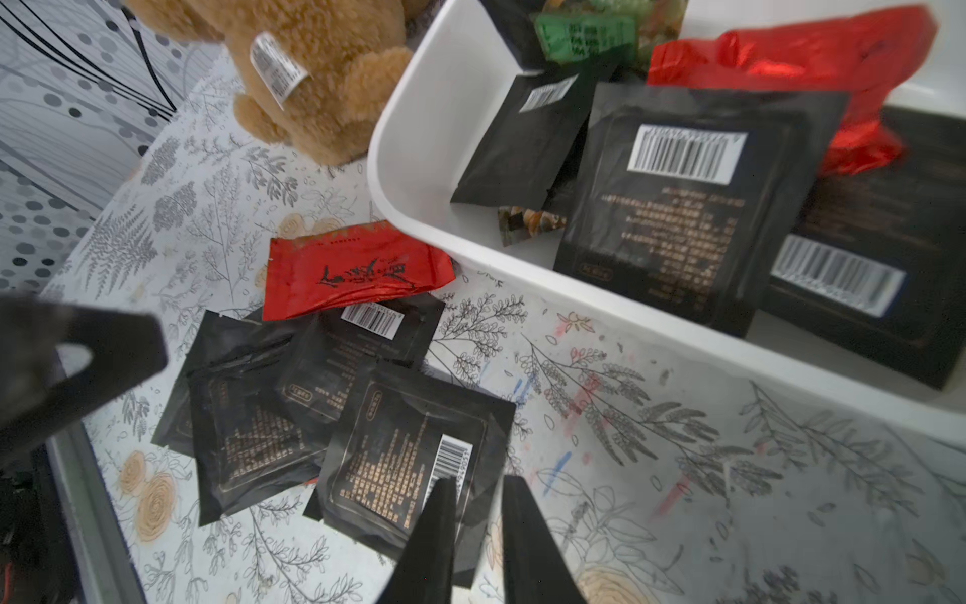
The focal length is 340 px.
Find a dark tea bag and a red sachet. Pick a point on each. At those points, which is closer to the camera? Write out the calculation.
Dark tea bag: at (420, 431), depth: about 17.2 cm
Red sachet: at (364, 262), depth: about 20.0 cm
Comparison: 17.2 < 20.0
Closer to the camera: dark tea bag
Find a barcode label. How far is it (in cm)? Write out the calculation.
Position in the image: (847, 278)
Edge pixels: (829, 298), (846, 251)
Size in pixels = sqrt((846 - 829)^2 + (298 - 251)^2) = 50 px
Real size: about 1.6 cm
Depth = focal length * real size / size in pixels = 340 * 1.6 / 50 = 10.9 cm
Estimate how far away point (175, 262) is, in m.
0.32
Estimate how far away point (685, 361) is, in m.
0.15
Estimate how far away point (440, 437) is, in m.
0.17
